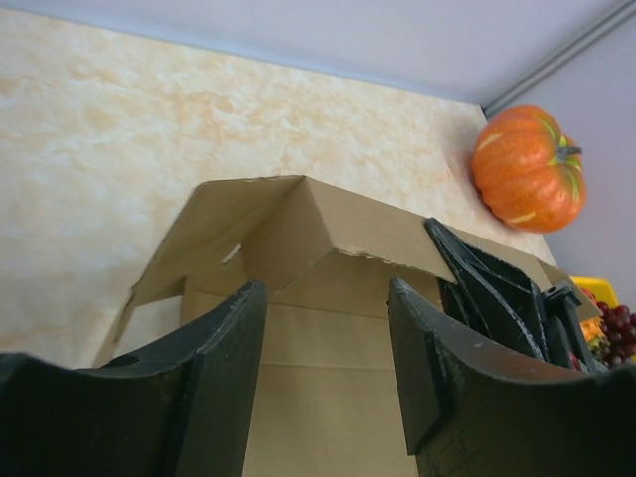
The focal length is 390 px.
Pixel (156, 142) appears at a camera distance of 393 mm.
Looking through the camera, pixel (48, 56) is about 365 mm away.
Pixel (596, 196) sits 762 mm from the camera.
